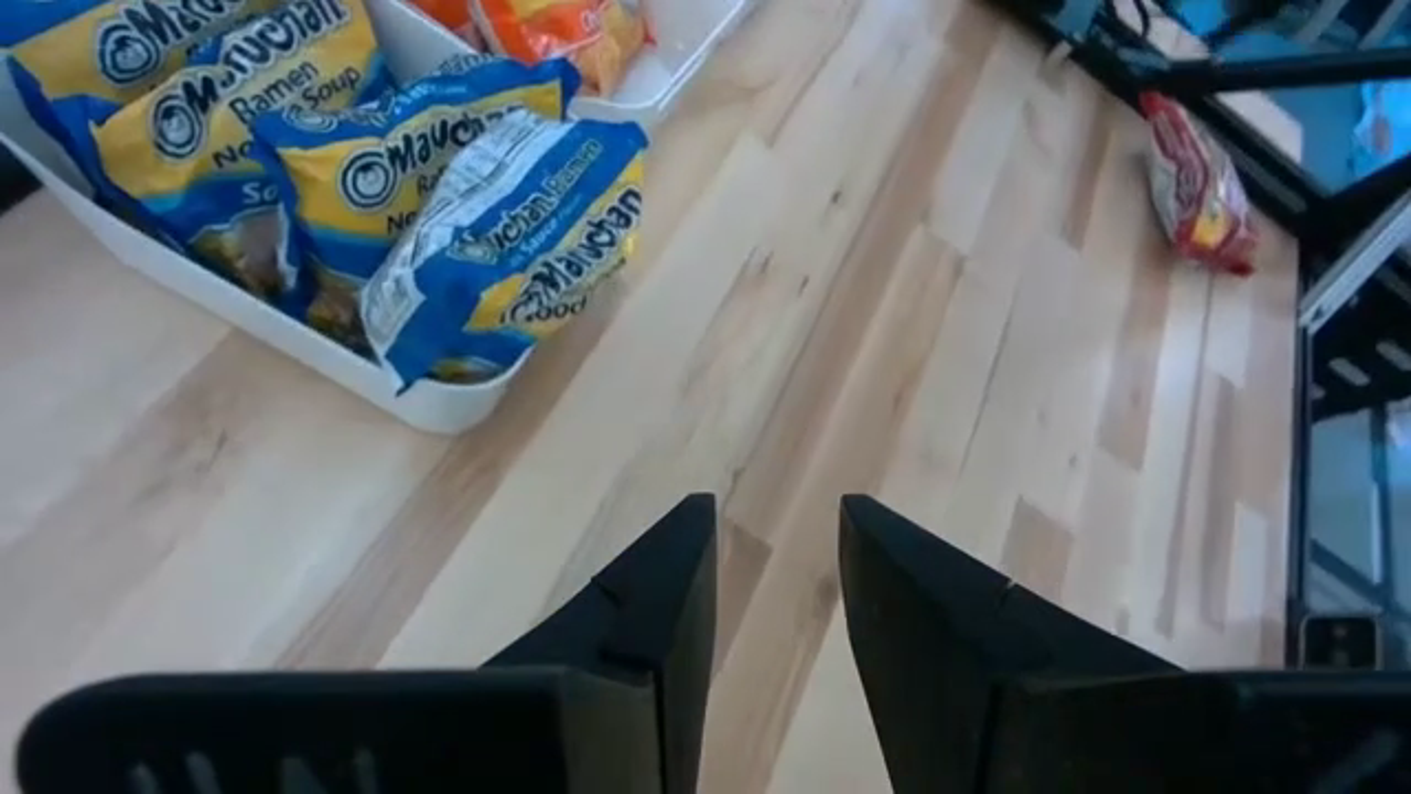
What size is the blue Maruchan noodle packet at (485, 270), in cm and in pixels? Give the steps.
Actual size ≈ 12.9 cm
Endpoints: (394, 377), (611, 124)
Size in pixels = √((611 − 394)² + (377 − 124)²) = 333 px
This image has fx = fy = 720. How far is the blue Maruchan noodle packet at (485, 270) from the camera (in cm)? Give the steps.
Distance from the camera = focal length × actual size / size in pixels = 720 × 12.9 / 333 = 27.9 cm
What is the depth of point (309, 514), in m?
0.29
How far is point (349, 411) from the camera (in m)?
0.31
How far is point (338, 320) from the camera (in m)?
0.29
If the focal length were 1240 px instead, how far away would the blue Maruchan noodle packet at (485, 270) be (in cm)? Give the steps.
Distance from the camera = focal length × actual size / size in pixels = 1240 × 12.9 / 333 = 48.0 cm
